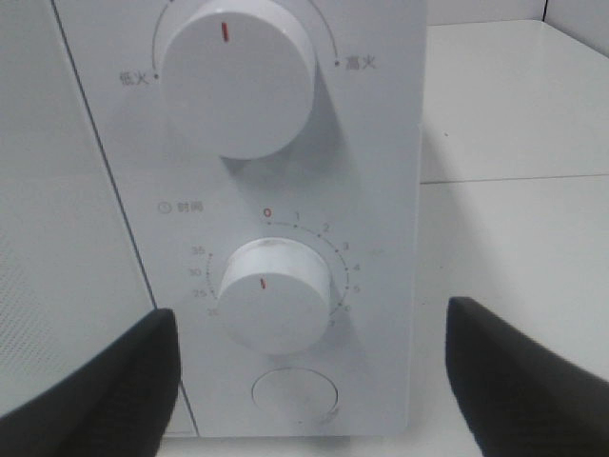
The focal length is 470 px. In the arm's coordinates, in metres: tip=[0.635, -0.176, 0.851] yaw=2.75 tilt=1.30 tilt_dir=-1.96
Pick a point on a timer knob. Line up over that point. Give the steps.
Timer knob: pixel (277, 298)
Spot straight below the gripper: below the picture
Gap right in the picture ~ -0.008 m
Gap up in the picture ~ 0.022 m
Picture right, in the arm's axes = (cos(yaw), sin(yaw)) = (cos(2.75), sin(2.75)) = (-0.924, 0.382)
Picture up, in the arm's axes = (-sin(yaw), cos(yaw)) = (-0.382, -0.924)
Move = gap right * picture right + gap up * picture up = -0.008 * (-0.924, 0.382) + 0.022 * (-0.382, -0.924) = (-0.001, -0.023) m
Target = tip + move = (0.635, -0.176) + (-0.001, -0.023) = (0.634, -0.199) m
Distance to move = sqrt((-0.001)**2 + (-0.023)**2) = 0.023 m
Lined up already (within 0.02 m)? 0.023 >= 0.02, so no
